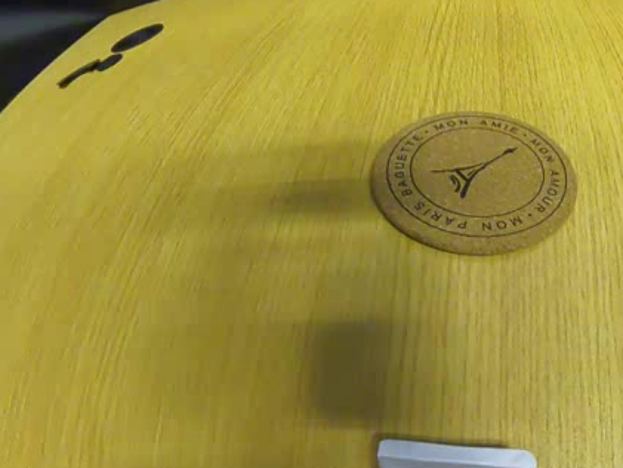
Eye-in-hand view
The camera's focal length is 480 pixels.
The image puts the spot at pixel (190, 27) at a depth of 37.5 cm.
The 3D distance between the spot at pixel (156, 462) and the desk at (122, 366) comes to 4.7 cm.
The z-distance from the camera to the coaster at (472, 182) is 19.5 cm.
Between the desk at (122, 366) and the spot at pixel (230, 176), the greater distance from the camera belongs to the spot at pixel (230, 176).
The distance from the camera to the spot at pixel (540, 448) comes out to 12.4 cm.
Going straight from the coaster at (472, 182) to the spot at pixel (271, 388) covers 12.5 cm.
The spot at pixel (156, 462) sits 15.1 cm from the camera.
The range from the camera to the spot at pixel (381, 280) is 17.6 cm.
